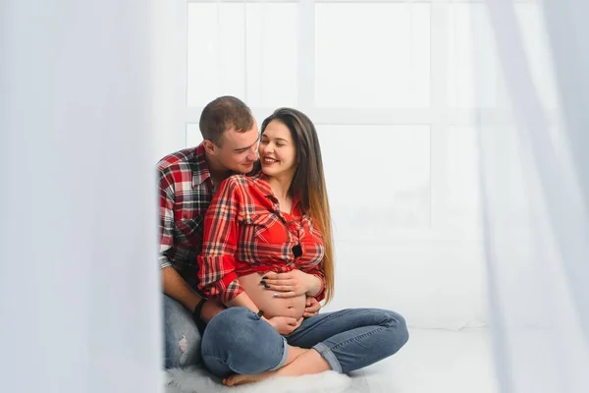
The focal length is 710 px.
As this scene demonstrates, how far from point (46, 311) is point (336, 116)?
2.30 metres

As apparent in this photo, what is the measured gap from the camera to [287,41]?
2.79 metres

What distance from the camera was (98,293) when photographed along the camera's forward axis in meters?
0.62

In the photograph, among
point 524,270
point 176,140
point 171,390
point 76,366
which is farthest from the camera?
point 176,140

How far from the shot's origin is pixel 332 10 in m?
2.88

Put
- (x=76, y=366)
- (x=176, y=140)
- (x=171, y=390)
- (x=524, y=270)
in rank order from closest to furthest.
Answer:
(x=76, y=366)
(x=524, y=270)
(x=171, y=390)
(x=176, y=140)

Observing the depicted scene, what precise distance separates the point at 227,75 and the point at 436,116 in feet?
2.77

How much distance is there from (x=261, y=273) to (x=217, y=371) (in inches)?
9.9

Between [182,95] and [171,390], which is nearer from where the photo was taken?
[171,390]

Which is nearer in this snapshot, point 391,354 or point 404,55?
point 391,354

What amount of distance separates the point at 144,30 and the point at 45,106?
0.12 meters

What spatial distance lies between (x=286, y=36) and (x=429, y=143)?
716 millimetres

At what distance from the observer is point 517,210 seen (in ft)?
2.58

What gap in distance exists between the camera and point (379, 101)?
2.87m

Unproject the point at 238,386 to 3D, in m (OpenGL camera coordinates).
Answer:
(-0.13, -0.42, -1.59)

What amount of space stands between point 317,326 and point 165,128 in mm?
1140

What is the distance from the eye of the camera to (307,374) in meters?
1.64

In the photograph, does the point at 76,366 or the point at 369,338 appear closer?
the point at 76,366

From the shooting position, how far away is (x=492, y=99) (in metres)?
0.81

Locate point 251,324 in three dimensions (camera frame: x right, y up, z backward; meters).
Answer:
(-0.09, -0.28, -1.58)

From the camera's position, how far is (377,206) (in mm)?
2850

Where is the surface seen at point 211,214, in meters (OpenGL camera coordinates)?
(-0.20, -0.04, -1.69)

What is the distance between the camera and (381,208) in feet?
9.36
